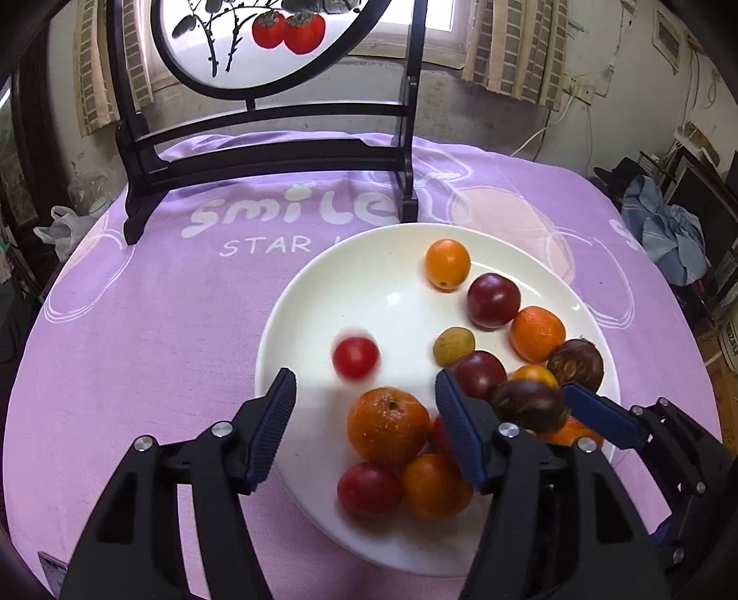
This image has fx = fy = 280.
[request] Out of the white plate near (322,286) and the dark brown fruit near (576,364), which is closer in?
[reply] the dark brown fruit
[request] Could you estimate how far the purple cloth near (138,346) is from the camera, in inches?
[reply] 7.0 in
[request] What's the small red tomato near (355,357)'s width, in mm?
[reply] 29 mm
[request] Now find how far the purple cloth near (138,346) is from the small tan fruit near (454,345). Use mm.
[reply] 242 mm
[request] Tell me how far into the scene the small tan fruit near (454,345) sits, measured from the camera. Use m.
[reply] 0.169 m
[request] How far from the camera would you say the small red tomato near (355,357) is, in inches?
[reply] 6.5 in
